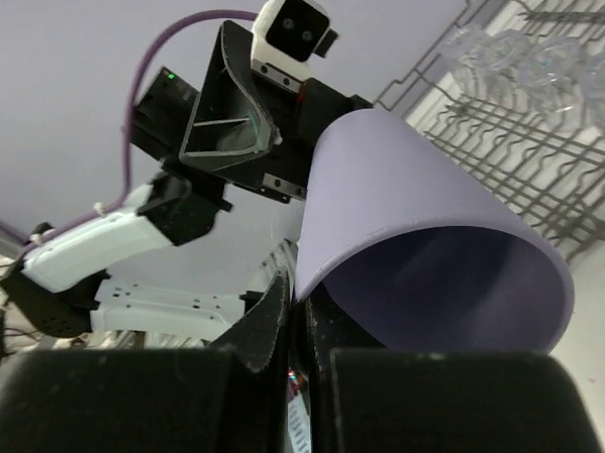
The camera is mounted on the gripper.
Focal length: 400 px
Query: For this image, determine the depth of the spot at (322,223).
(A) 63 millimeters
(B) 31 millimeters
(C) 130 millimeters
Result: C
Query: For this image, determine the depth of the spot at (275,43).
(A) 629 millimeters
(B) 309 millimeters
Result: B
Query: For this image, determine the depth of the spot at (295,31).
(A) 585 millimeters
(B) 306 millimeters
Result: B
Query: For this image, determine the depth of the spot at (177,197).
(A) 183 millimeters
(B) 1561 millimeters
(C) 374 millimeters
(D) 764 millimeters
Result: C
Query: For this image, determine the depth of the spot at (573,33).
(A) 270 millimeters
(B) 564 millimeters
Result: B
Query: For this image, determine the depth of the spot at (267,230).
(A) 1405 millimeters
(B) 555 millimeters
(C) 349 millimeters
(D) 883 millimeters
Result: D
